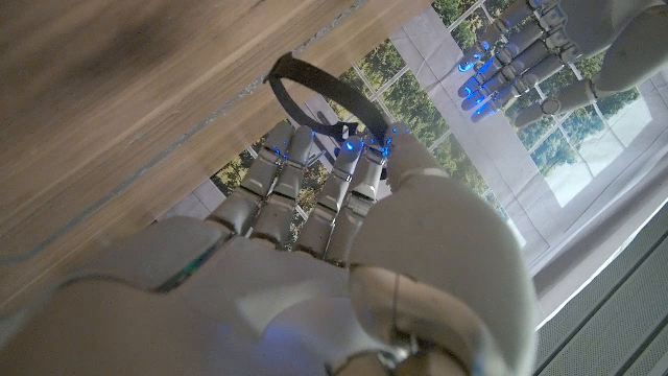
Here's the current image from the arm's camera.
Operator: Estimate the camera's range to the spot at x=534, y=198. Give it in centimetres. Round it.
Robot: 69 centimetres
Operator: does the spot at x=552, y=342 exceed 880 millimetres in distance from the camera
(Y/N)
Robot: Y
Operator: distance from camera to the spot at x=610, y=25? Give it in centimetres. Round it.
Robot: 20 centimetres
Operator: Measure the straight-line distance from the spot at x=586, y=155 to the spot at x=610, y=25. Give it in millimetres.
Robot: 718 millimetres
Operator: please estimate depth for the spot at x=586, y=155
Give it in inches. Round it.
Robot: 28 inches
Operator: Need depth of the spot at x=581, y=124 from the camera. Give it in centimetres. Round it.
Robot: 70 centimetres
